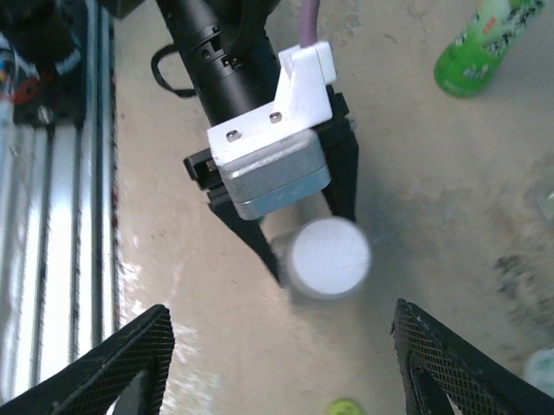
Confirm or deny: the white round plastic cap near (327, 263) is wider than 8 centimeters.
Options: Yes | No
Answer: No
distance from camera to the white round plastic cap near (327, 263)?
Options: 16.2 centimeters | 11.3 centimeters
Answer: 16.2 centimeters
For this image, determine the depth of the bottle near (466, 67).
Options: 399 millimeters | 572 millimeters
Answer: 399 millimeters
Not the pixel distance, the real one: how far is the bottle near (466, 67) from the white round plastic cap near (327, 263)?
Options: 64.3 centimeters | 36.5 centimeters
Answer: 36.5 centimeters
